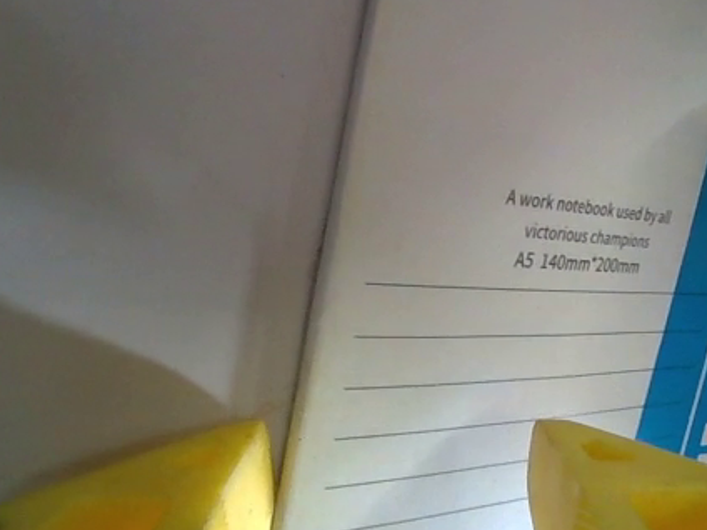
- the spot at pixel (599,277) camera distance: 4.6 inches
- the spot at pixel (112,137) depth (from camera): 3.0 inches
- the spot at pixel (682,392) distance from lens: 5.4 inches
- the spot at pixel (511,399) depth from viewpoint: 4.5 inches
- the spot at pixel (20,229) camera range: 2.9 inches
